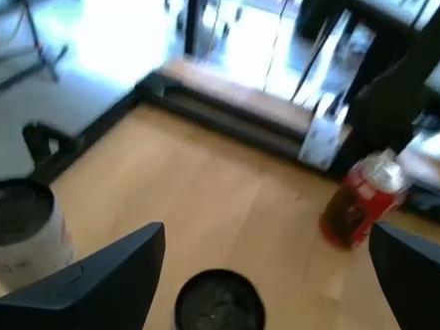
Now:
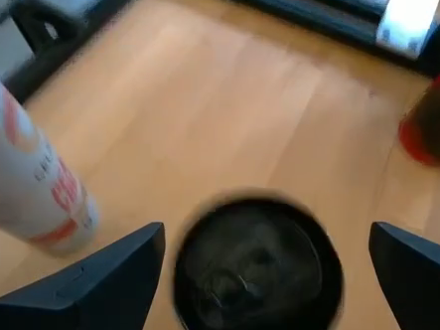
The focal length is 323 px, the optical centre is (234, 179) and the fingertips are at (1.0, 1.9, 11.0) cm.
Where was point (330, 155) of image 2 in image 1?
[270, 242]
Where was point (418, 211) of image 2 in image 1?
[335, 285]
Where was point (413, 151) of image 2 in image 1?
[329, 239]
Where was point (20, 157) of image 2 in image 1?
[63, 249]
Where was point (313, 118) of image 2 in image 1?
[257, 213]
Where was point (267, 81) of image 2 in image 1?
[223, 184]
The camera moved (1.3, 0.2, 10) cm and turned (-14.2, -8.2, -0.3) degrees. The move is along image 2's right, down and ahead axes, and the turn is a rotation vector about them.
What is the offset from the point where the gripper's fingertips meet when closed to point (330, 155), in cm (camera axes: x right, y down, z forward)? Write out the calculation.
Same point in image 1: (270, 242)
Lens distortion: small
Corrected for the turn = (270, 242) rotated by (14.2, 8.2, 0.3) degrees = (317, 162)
Shift in x = 317 - 330 = -13 px
Pixels from centre = 317 - 234 = 83 px
Depth = (focal length · move right - pixels from centre · move ahead) / shift = (323 · 1.3 - 83 · 10) / (-13) = (419.9 - 830) / (-13) = -410.1 / (-13) = 31.5 cm
Right of the camera = (x - centre x) · depth / focal length = (330 - 234) · 31.5 / 323 = 9.4 cm
Down from the camera = (y - centre y) · depth / focal length = (155 - 179) · 31.5 / 323 = -2.3 cm
From the fingertips = (right, down, depth) - fingertips = (9.4, -2.3, 31.5) - (1.0, 1.9, 11.0) = (8.4, -4.2, 20.5) cm
If I closed now, would that point be between the fingertips? no
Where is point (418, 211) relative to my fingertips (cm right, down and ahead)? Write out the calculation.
Same point in image 1: (335, 285)
Lens distortion: small
Corrected for the turn = (335, 285) rotated by (14.2, 8.2, 0.3) degrees = (382, 205)
Shift in x = 382 - 418 = -36 px
Pixels from centre = 382 - 234 = 148 px
Depth = (focal length · move right - pixels from centre · move ahead) / shift = (323 · 1.3 - 148 · 10) / (-36) = (419.9 - 1480) / (-36) = -1060.1 / (-36) = 29.4 cm
Right of the camera ≈ 17.0 cm
Down from the camera ≈ 2.9 cm
From the fingertips = (right, down, depth) - fingertips = (17.0, 2.9, 29.4) - (1.0, 1.9, 11.0) = (16.0, 1.0, 18.4) cm
If I closed now, would that point be between the fingertips? no
